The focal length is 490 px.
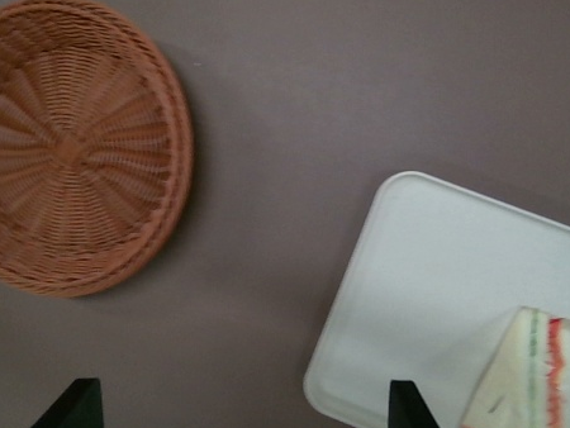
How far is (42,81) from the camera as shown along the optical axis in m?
0.53

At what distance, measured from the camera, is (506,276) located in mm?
479

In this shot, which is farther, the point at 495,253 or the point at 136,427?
the point at 136,427

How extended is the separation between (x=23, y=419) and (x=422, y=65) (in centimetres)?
59.5

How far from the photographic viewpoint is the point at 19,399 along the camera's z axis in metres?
0.57

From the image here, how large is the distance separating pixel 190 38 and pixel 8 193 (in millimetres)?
262

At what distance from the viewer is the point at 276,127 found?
506 mm

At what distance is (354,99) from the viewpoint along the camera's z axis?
493 millimetres

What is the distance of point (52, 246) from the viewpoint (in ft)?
1.76

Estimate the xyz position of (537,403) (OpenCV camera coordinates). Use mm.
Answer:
(247, 185, 471)

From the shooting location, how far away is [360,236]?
49.9 centimetres

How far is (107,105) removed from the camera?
1.687 ft

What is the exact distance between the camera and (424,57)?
48.0cm

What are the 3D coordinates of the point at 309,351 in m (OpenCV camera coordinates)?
(0.026, 0.145, 0.514)

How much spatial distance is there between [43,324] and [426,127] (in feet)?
1.55

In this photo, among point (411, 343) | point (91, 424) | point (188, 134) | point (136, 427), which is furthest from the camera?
point (136, 427)

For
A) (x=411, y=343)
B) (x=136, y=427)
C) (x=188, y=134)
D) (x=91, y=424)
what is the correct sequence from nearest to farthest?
(x=91, y=424)
(x=188, y=134)
(x=411, y=343)
(x=136, y=427)

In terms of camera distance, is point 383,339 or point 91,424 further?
point 383,339

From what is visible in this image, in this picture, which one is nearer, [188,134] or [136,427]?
[188,134]

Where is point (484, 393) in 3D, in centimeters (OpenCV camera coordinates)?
(20.1, 18.1, 48.7)

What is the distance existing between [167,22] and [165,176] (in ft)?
0.53

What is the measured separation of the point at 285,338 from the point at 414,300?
140 millimetres

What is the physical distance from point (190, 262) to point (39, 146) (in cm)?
20.6
